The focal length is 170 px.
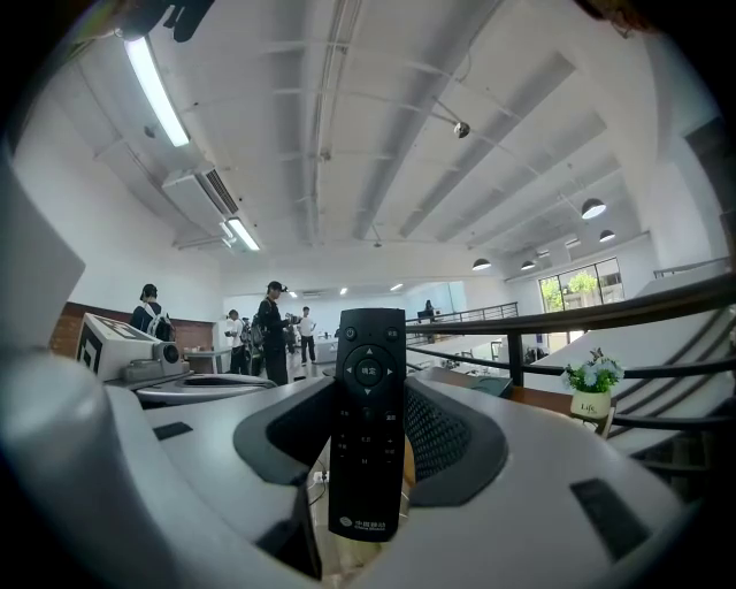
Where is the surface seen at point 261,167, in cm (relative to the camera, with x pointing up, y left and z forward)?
(209.6, 175.1, 220.2)

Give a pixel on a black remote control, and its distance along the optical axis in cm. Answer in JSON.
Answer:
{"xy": [366, 420], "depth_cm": 9.1}

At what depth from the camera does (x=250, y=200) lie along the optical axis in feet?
9.073

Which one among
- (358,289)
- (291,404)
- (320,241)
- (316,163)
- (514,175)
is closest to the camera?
(291,404)

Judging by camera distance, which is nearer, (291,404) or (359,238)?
(291,404)

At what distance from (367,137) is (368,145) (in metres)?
0.150

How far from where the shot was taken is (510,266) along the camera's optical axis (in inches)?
213.25

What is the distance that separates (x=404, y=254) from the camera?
511.2 cm

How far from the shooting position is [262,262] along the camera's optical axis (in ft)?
14.646

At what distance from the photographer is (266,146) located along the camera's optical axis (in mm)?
1885

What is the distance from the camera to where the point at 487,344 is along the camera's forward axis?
15.399ft

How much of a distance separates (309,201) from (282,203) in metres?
0.589

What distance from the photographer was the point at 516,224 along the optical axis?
397.0cm

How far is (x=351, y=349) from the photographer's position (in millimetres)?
107

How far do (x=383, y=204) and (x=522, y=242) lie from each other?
509.5 cm

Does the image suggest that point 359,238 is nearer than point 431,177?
No

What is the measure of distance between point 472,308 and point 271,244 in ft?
20.727

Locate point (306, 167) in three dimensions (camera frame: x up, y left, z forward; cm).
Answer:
(205.6, 100.1, 233.8)
